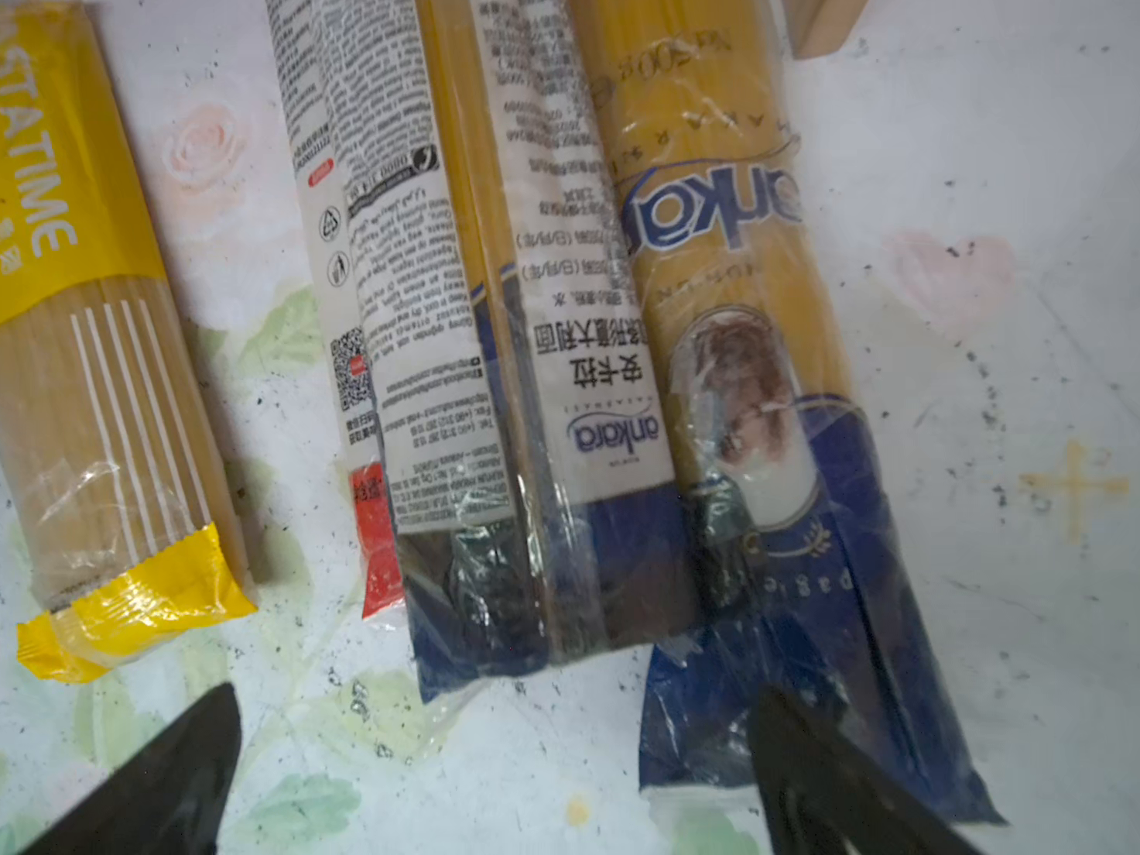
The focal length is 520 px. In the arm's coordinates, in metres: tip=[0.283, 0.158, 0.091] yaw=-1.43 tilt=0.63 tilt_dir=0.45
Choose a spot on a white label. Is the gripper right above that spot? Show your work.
White label: pixel (440, 430)
Spot straight below the gripper: (515, 664)
Gap right in the picture ≈ -0.018 m
Gap up in the picture ≈ 0.051 m
Picture right, in the arm's axes = (cos(yaw), sin(yaw)) = (cos(-1.43), sin(-1.43)) = (0.140, -0.990)
Picture up, in the arm's axes = (-sin(yaw), cos(yaw)) = (0.990, 0.140)
Move = gap right × picture right + gap up × picture up = -0.018 × (0.140, -0.990) + 0.051 × (0.990, 0.140) = (0.048, 0.025) m
Target = tip + move = (0.283, 0.158) + (0.048, 0.025) = (0.331, 0.183) m
Distance to move = √(0.048² + 0.025²) = 0.054 m
Lined up (within 0.02 m)? 0.054 ≥ 0.02, so no
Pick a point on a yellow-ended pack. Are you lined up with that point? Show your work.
Yellow-ended pack: pixel (1, 91)
Spot straight below the gripper: (515, 664)
Gap right in the picture ≈ -0.210 m
Gap up in the picture ≈ 0.187 m
Picture right, in the arm's axes = (cos(yaw), sin(yaw)) = (cos(-1.43), sin(-1.43)) = (0.140, -0.990)
Picture up, in the arm's axes = (-sin(yaw), cos(yaw)) = (0.990, 0.140)
Move = gap right × picture right + gap up × picture up = -0.210 × (0.140, -0.990) + 0.187 × (0.990, 0.140) = (0.156, 0.234) m
Target = tip + move = (0.283, 0.158) + (0.156, 0.234) = (0.439, 0.392) m
Distance to move = √(0.156² + 0.234²) = 0.281 m
Lined up (within 0.02 m)? 0.281 ≥ 0.02, so no
